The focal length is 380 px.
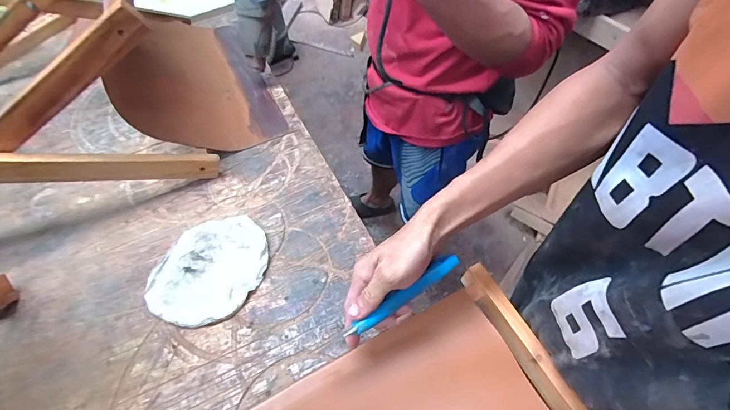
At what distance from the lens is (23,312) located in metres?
0.514

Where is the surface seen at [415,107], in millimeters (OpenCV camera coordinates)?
(96, -182, 707)

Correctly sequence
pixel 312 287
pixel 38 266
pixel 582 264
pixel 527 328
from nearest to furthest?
pixel 582 264 < pixel 527 328 < pixel 312 287 < pixel 38 266

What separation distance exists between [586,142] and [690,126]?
0.145m

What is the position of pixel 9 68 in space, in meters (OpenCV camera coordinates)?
(-0.832, -0.320, 0.881)

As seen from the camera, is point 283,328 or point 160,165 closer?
point 283,328

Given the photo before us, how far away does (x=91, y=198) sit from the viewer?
24.92 inches

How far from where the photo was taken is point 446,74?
661 millimetres

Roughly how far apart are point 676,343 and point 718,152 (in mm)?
123

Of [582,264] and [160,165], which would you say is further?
[160,165]

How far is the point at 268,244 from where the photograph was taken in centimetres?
54.5

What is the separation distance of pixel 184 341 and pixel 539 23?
1.997 feet

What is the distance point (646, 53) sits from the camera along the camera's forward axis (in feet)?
1.031

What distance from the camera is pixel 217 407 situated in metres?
0.424

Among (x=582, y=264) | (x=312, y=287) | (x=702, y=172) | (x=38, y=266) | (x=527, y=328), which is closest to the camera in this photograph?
(x=702, y=172)

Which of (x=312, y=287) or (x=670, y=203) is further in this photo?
(x=312, y=287)

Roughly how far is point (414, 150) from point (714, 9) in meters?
0.600

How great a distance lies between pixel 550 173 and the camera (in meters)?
0.374

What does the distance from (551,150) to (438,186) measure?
0.505 m

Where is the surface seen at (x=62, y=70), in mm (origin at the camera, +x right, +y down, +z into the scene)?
(-364, -162, 453)

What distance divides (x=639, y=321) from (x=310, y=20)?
101.89 inches

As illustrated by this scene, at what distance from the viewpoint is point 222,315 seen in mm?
481

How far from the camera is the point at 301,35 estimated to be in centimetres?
237.3
